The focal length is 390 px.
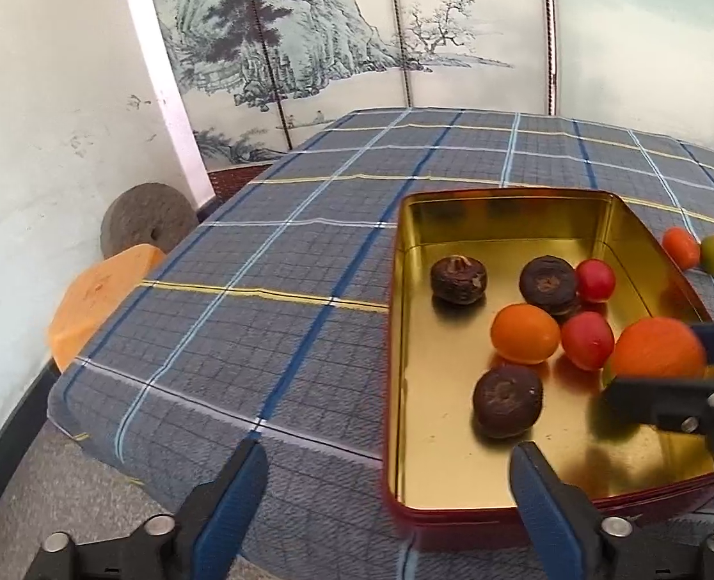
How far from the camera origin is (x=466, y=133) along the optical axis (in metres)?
0.552

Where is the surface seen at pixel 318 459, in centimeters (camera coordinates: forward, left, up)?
(19.1, 2.1, -8.7)

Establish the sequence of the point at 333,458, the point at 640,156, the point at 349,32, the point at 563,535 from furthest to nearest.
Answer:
1. the point at 349,32
2. the point at 640,156
3. the point at 333,458
4. the point at 563,535

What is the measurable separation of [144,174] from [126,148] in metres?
0.148

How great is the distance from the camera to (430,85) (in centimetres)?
109.1

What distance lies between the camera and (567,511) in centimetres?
7.0

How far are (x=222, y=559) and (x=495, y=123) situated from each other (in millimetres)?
671

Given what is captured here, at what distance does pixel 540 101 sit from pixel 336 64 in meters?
0.684

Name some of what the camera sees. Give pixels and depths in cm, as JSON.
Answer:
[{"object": "small orange fruit", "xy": [680, 247], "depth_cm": 23.6}, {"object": "checked desk", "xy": [270, 265], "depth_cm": 34.6}, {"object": "tin", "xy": [503, 199], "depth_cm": 28.3}]

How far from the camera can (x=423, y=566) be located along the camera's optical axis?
0.460ft

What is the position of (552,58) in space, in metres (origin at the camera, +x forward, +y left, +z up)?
(0.762, -0.459, 0.591)

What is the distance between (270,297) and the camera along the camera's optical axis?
1.013ft

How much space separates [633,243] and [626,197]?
0.157m

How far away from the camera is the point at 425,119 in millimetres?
643

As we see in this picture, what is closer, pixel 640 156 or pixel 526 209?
pixel 526 209

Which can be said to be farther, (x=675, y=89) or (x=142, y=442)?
(x=675, y=89)

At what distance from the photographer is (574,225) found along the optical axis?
0.285m

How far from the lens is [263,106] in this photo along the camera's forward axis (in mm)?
1388
